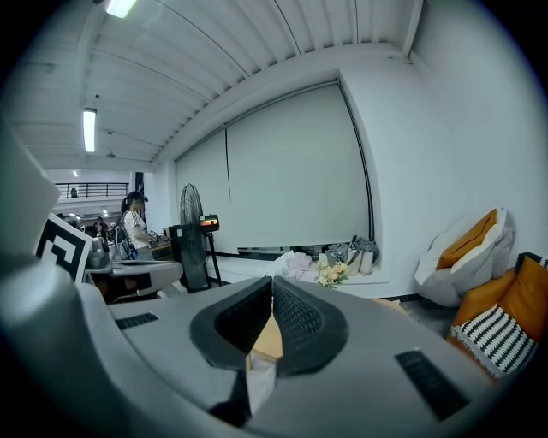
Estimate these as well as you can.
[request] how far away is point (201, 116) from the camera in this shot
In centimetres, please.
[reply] ~143.1 cm
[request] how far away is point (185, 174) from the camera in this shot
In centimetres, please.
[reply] ~198.6 cm
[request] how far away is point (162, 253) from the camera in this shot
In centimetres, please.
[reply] ~172.9 cm
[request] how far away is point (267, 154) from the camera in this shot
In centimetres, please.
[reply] ~133.4 cm
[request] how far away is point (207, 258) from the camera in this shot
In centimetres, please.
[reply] ~183.8 cm
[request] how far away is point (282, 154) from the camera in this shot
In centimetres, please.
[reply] ~126.7 cm
